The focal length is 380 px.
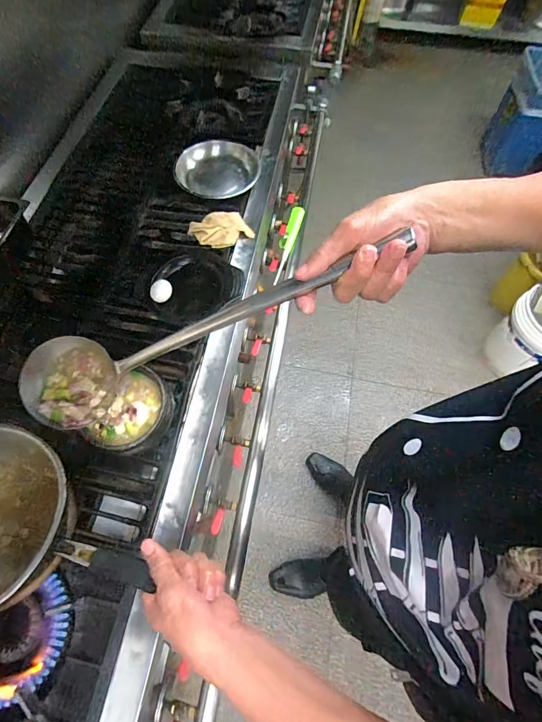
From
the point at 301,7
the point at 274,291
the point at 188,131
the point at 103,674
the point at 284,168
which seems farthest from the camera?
the point at 301,7

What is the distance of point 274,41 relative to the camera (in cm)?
124.2

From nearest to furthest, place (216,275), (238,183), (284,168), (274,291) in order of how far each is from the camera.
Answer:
(274,291)
(216,275)
(238,183)
(284,168)

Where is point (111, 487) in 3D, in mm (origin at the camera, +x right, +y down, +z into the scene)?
(-270, 212, 604)

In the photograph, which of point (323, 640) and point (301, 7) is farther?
point (301, 7)

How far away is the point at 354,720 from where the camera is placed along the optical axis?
337 millimetres

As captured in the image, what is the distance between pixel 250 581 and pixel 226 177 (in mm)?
1201

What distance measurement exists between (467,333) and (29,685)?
1795 millimetres

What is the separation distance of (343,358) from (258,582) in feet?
2.98

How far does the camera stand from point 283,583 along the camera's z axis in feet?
4.01

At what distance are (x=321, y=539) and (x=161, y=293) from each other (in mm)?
1007

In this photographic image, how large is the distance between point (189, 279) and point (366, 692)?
1.25m

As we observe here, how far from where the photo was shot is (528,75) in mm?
2071

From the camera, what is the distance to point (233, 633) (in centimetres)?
36.2

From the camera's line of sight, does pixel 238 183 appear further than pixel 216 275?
Yes

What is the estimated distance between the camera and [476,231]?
0.39m

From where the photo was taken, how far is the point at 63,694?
49.2 cm

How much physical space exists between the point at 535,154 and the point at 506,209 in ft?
7.66

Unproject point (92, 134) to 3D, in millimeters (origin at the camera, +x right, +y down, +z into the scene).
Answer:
(-420, -527, 844)

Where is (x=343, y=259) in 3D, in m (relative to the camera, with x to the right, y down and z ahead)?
(0.067, -0.099, 0.382)

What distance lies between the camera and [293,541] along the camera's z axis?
129.8 cm

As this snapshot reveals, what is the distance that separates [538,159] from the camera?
2.21 m

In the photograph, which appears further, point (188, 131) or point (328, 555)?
point (328, 555)
